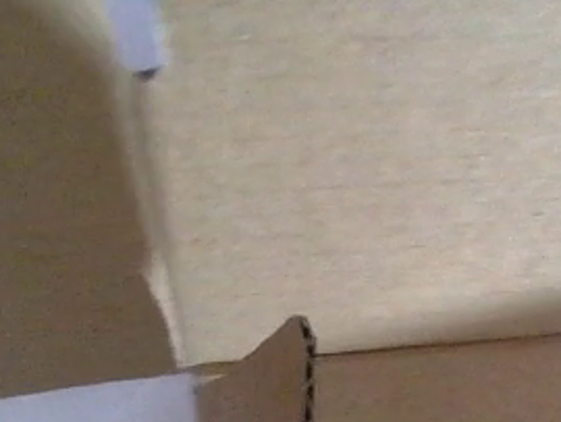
Query: Are the camera and the surface at (516,346) separated by more than 6.8 cm? Reply YES or NO.
Result: YES
Query: What's the camera's distance to the surface at (551,377)?
Result: Approx. 12.4 cm
Query: Depth reading at the surface at (395,335)?
Result: Approx. 12.2 cm
Query: depth from camera for the surface at (445,366)
Result: Approx. 12.4 cm
Query: How far are the surface at (551,377) and the surface at (445,377) from each other?
Result: Approx. 1.7 cm
Query: Is the surface at (445,377) less than 6 cm out from the lens? Reply YES or NO.
Result: NO
